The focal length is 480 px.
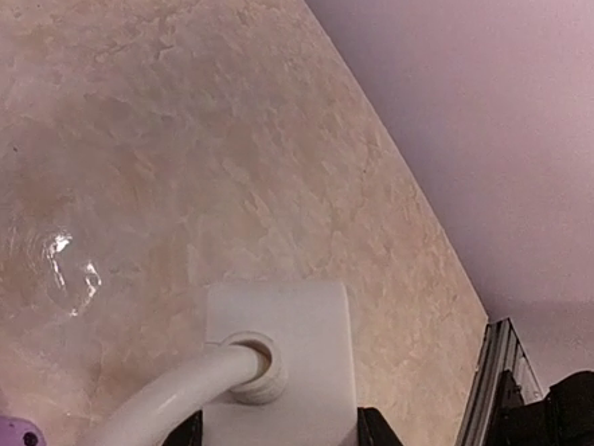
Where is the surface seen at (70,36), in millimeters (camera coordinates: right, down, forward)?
(-142, -116, 259)

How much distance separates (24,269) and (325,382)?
0.535 feet

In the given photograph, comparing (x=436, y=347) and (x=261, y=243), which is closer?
(x=261, y=243)

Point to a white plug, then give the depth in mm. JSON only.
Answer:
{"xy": [280, 374], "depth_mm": 87}

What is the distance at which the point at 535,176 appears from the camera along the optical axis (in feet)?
1.956

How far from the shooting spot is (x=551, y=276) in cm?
63.0

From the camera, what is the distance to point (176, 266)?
261 mm

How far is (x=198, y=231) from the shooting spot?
284mm

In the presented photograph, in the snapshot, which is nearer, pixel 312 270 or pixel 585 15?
pixel 312 270

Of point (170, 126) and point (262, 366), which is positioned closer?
point (262, 366)

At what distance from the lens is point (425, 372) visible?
1.409ft

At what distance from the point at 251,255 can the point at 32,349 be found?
161 millimetres

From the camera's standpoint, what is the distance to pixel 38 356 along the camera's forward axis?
0.180m

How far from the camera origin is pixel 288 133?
16.09 inches

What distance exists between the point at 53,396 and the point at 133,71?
0.210 metres

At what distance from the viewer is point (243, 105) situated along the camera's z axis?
37.4 cm

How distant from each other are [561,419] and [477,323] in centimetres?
17.6

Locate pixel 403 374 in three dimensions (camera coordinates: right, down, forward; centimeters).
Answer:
(9.4, 13.3, 39.7)
